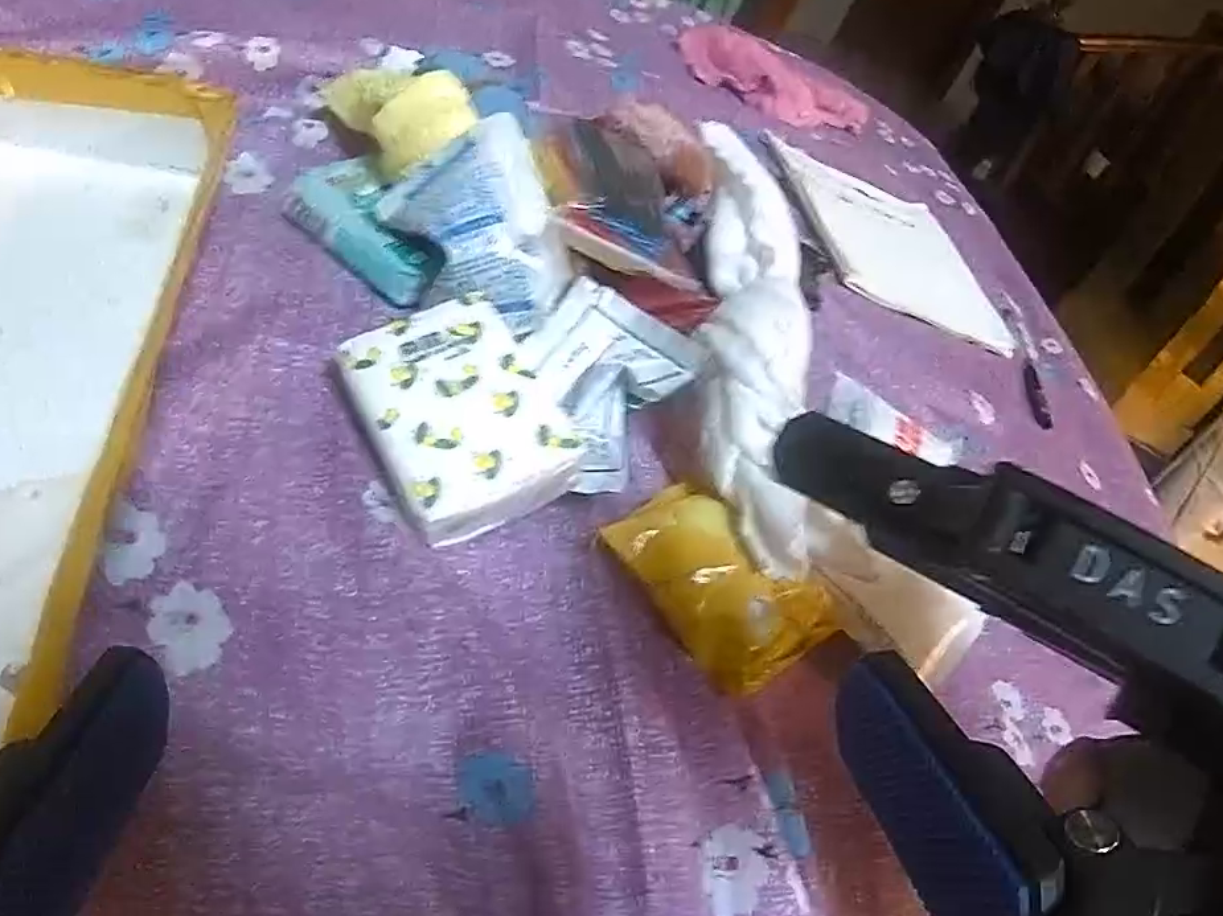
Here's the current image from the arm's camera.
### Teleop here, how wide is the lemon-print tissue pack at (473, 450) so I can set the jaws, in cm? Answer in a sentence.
Measured across, the lemon-print tissue pack at (473, 450) comes to 5.4 centimeters.

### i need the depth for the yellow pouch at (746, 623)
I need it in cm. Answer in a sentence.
Looking through the camera, the yellow pouch at (746, 623) is about 22.4 centimeters away.

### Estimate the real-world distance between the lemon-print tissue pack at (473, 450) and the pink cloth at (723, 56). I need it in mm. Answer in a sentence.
Measured in 3D, the distance from the lemon-print tissue pack at (473, 450) to the pink cloth at (723, 56) is 582 millimeters.

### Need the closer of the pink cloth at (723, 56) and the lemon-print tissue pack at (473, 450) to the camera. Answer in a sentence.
In the depth comparison of the pink cloth at (723, 56) and the lemon-print tissue pack at (473, 450), the closer one is the lemon-print tissue pack.

